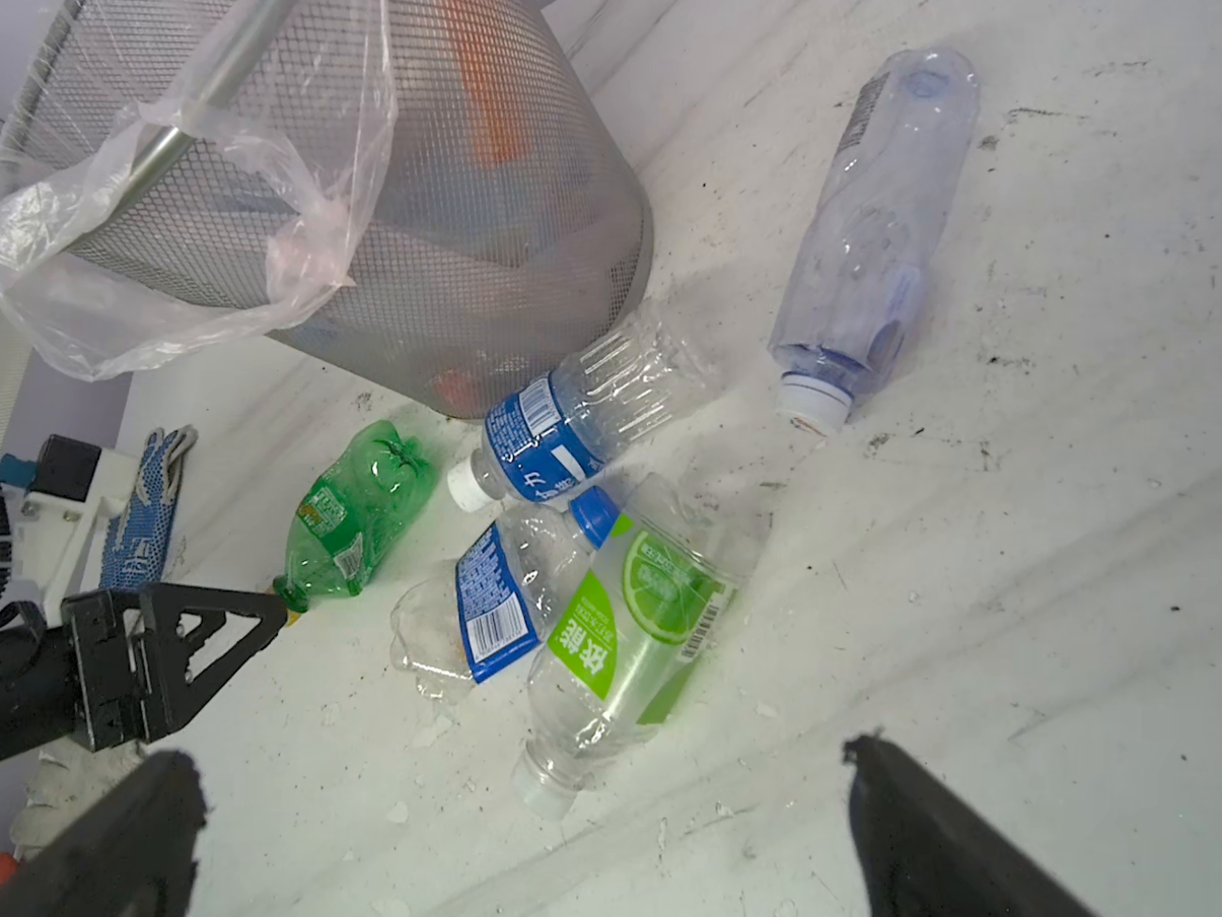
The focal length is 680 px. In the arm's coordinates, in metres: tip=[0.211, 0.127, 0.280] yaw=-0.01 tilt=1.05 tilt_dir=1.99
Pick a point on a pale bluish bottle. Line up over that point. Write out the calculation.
Pale bluish bottle: pixel (853, 300)
Where the gripper would land: (877, 748)
Offset right in the image ≈ 0.035 m, ignoring height (the point only appears left of the landing spot because of the viewpoint)
Offset up in the image ≈ 0.175 m
Image right, in the arm's axes = (cos(yaw), sin(yaw)) = (cos(-0.01), sin(-0.01)) = (1.000, -0.010)
Image up, in the arm's axes = (-sin(yaw), cos(yaw)) = (0.010, 1.000)
Move = offset right * image right + offset up * image up = 0.035 * (1.000, -0.010) + 0.175 * (0.010, 1.000) = (0.037, 0.175) m
New position = tip + move = (0.211, 0.127) + (0.037, 0.175) = (0.248, 0.302) m
Distance to move = sqrt(0.037^2 + 0.175^2) = 0.179 m
Lined up to begin with (within 0.02 m)? 0.179 >= 0.02, so no
